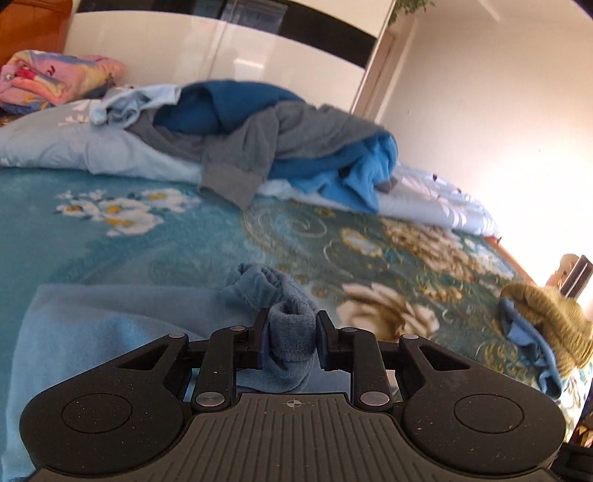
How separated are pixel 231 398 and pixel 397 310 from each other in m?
0.30

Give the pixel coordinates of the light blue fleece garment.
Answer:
(111, 326)

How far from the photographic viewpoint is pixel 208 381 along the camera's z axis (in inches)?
2.67

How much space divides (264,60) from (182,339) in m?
1.84

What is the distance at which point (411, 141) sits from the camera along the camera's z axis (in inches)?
106.02

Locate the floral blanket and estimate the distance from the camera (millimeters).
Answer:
[185,245], 309 millimeters

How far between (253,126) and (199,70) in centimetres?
143.0

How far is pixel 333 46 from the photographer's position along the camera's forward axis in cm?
147.3

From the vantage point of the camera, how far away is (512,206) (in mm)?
1660

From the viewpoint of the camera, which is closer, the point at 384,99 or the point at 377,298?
the point at 377,298

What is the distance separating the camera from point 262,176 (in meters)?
0.41

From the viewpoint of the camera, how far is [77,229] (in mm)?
265

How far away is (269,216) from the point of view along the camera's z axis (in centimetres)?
43.4

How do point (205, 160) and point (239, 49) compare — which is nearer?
point (205, 160)

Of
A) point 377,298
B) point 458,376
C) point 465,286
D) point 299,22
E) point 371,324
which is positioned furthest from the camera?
point 299,22

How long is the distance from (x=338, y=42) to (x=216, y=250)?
1.87 metres

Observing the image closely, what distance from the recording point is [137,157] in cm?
38.0

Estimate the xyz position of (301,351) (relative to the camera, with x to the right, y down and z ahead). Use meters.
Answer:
(0.004, 0.047, 0.129)

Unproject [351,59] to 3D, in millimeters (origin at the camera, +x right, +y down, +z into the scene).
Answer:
(403, -1352, 1554)
